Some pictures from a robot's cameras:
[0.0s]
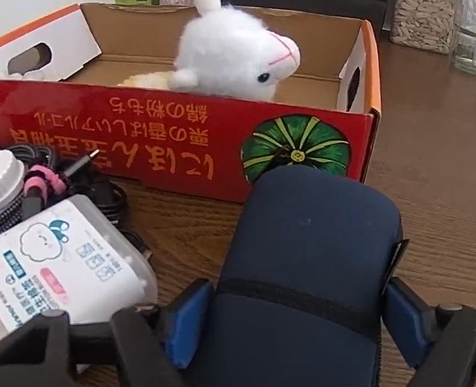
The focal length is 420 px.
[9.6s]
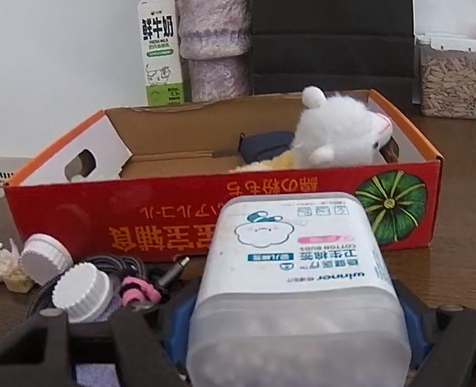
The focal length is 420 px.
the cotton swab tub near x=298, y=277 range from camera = 4.5 inches
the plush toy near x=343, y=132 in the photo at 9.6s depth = 9.8 inches
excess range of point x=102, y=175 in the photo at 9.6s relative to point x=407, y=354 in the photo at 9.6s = 13.6 inches
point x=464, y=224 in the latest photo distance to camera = 12.2 inches
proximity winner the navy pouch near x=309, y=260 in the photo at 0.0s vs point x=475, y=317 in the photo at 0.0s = point x=475, y=317 in the photo at 0.0s
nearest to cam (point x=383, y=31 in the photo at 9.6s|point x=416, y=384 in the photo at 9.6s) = point x=416, y=384 in the photo at 9.6s
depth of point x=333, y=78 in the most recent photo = 24.4 inches
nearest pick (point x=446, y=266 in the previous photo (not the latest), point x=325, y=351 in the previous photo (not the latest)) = point x=325, y=351 in the previous photo (not the latest)
